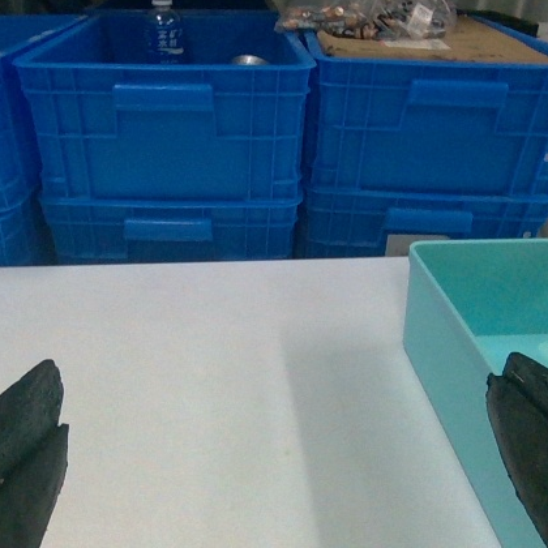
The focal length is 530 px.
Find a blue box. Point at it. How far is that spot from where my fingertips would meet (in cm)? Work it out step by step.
Where the fingertips would meet: at (283, 367), depth ≈ 10.0 cm
Blue box: at (205, 129), depth ≈ 57.5 cm
Ahead = object depth - fingertip depth = 57.5 - 10.0 = 47.5 cm
Right of the fingertips ≈ -4.4 cm
Down from the fingertips ≈ -15.2 cm
Straight-line distance = √(ahead² + right² + down²) = √(47.5² + (-4.4)² + (-15.2)²) = 50.1 cm
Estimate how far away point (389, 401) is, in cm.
42.1
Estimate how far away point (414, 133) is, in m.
0.62
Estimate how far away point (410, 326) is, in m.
0.45
